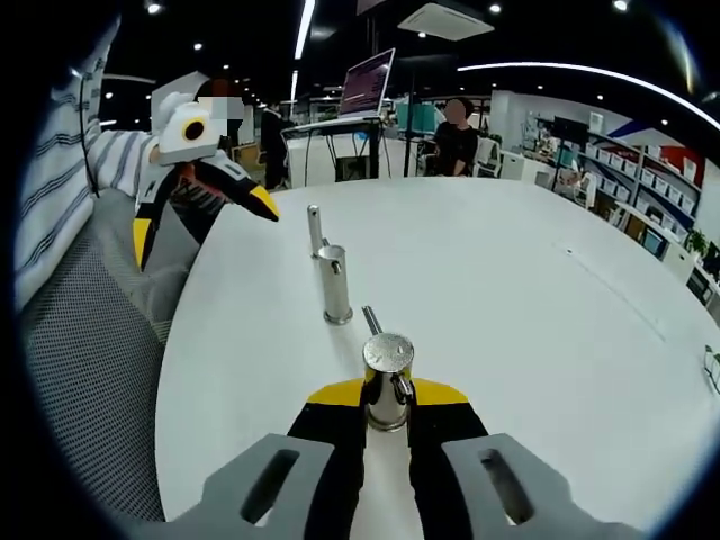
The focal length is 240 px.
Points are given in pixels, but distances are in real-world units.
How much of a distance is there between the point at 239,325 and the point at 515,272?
12.29 inches

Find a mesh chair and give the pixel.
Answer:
(95, 371)

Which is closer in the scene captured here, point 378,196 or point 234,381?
point 234,381

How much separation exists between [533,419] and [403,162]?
211.6 centimetres

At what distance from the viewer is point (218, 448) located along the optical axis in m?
0.096

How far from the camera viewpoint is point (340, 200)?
460mm

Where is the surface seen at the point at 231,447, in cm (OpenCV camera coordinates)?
(-9.1, 10.8, 10.0)

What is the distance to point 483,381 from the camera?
5.85 inches

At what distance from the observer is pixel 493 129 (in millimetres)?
4342

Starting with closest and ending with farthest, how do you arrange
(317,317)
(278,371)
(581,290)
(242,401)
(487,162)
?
(242,401), (278,371), (317,317), (581,290), (487,162)

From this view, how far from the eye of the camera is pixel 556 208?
55.2 centimetres

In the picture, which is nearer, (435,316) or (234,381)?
(234,381)

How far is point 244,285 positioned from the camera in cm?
23.5

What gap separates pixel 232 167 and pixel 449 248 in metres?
0.297

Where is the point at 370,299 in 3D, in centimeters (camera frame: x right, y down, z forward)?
(-0.4, 2.3, 22.1)

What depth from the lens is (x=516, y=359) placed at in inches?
6.38

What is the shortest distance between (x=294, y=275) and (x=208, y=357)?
0.422ft

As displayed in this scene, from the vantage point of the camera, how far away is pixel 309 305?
0.700ft
